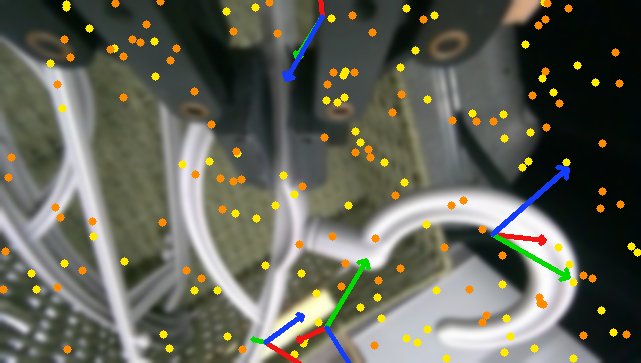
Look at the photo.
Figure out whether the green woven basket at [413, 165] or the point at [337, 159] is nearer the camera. The green woven basket at [413, 165].
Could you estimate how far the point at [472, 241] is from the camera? 116.3 cm.
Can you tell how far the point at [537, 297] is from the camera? 9.5 cm.
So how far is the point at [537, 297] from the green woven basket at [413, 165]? 11.4 cm.
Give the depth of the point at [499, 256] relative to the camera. 107.9 cm.
